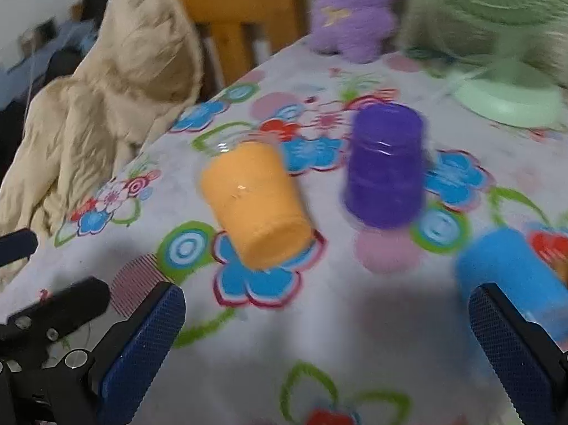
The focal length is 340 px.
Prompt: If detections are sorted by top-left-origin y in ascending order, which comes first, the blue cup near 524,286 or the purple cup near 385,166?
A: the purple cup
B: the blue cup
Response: A

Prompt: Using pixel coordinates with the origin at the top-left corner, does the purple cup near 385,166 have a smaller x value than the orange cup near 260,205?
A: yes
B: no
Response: B

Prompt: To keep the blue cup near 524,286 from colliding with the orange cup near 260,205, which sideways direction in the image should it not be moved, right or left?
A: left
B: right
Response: A

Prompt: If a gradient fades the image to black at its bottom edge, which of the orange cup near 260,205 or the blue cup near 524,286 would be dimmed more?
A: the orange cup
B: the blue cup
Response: B

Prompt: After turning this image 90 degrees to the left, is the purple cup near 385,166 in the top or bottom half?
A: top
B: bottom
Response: A

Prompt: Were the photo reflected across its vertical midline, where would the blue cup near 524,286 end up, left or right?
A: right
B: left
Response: B

